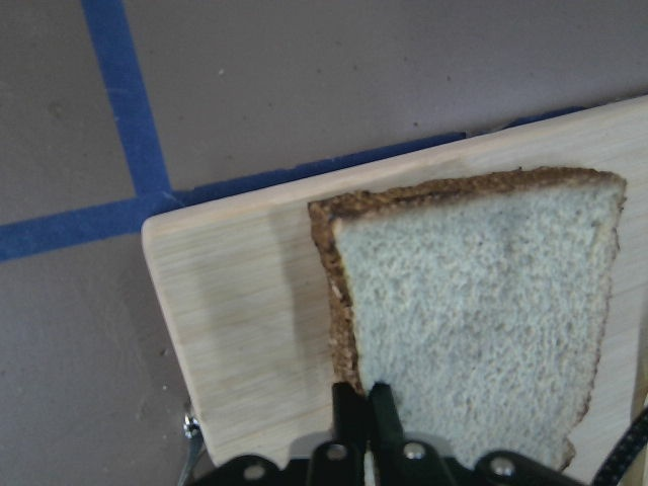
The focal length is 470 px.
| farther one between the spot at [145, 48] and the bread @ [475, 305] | The bread @ [475, 305]. |
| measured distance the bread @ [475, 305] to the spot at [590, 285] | 47 mm. |
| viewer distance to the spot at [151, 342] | 151 mm. |
